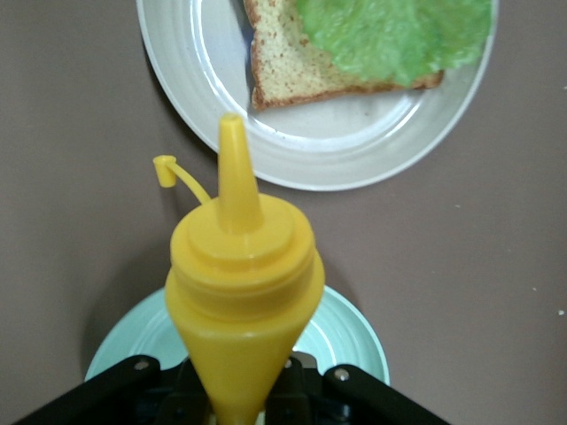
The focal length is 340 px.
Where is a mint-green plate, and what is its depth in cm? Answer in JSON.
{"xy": [337, 336], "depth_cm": 24.0}
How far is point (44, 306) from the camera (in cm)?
21.4
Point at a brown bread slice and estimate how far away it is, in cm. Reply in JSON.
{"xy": [294, 73], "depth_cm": 19.1}
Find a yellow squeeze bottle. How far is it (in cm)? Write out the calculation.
Position in the image: (244, 283)
Edge pixels: (166, 302), (313, 236)
Span in the image = √((313 - 166)² + (302 - 236)²) = 161 px
Actual span ≈ 4.7 cm
Distance from the camera = focal length · actual span / span in the image = 340 · 4.7 / 161 = 9.9 cm
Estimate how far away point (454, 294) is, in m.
0.262
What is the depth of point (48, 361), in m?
0.221
